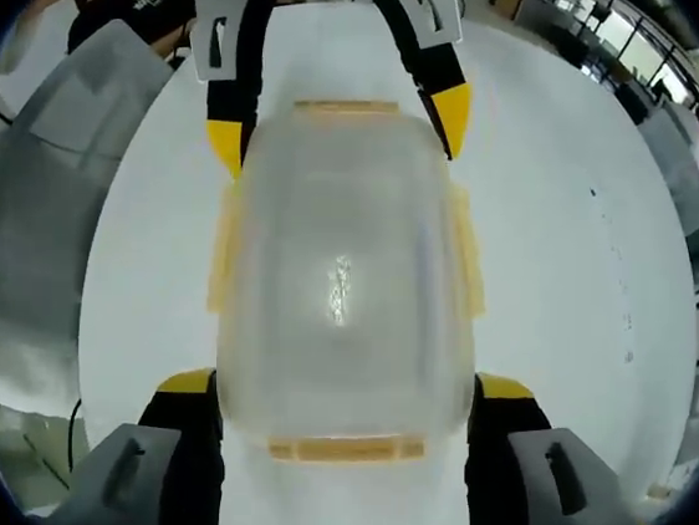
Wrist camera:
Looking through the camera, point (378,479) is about 14 centimeters away.
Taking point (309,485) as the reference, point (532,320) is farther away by 4 centimeters.
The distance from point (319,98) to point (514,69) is 37 centimeters.
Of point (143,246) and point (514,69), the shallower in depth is point (143,246).
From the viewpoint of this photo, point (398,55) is 27 centimeters away.
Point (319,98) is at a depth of 23 centimeters.
